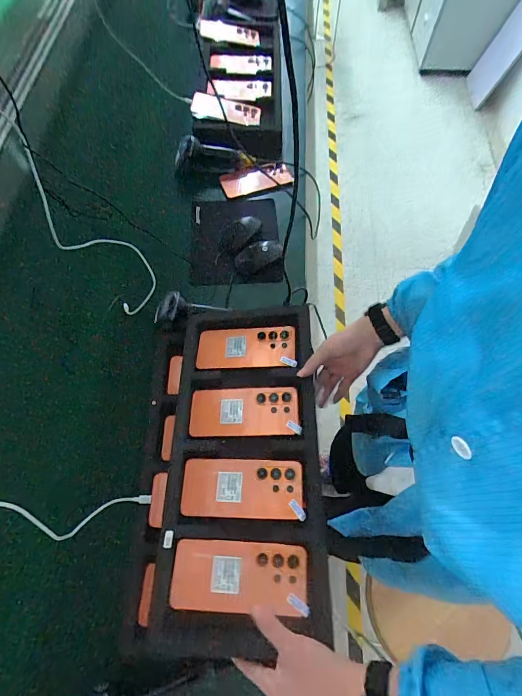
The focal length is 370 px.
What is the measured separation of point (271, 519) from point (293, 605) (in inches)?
3.95

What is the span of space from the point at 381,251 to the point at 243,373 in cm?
135.7

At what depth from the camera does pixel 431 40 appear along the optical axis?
6.961 ft

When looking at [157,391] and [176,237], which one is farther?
[176,237]

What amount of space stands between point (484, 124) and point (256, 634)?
100.66 inches

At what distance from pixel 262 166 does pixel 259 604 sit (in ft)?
2.825

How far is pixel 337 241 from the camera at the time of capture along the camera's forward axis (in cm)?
174.2

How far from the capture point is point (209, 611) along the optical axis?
1.474ft

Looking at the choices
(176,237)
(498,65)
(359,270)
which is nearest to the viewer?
(176,237)

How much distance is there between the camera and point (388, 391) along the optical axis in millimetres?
512

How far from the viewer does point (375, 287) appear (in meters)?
1.605

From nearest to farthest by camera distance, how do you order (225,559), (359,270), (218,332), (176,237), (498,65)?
(225,559)
(218,332)
(176,237)
(359,270)
(498,65)

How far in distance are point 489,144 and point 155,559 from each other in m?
2.495

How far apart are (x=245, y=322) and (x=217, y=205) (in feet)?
1.101

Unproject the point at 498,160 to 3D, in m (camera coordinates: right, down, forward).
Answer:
(1.323, -1.047, 2.060)

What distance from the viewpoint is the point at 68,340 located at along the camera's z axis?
64.3 cm

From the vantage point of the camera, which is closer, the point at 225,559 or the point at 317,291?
the point at 225,559

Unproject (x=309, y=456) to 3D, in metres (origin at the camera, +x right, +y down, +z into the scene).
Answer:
(0.070, 0.158, 0.538)

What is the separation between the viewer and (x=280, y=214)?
83.3 cm

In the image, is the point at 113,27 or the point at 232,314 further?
the point at 113,27

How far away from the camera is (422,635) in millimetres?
703

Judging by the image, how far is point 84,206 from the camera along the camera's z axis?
633 mm

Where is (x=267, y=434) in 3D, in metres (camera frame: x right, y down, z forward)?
(0.009, 0.130, 0.558)
